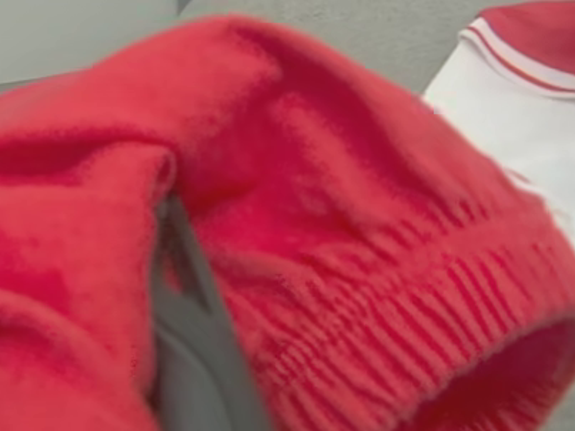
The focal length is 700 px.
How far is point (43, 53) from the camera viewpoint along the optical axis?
2.447 ft

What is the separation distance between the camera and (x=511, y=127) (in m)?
0.296

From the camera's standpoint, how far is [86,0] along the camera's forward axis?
0.717m

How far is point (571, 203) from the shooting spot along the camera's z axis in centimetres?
26.4

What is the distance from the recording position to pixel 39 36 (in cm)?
72.8

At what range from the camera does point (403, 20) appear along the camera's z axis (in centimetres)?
36.5

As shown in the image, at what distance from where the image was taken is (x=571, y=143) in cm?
28.0
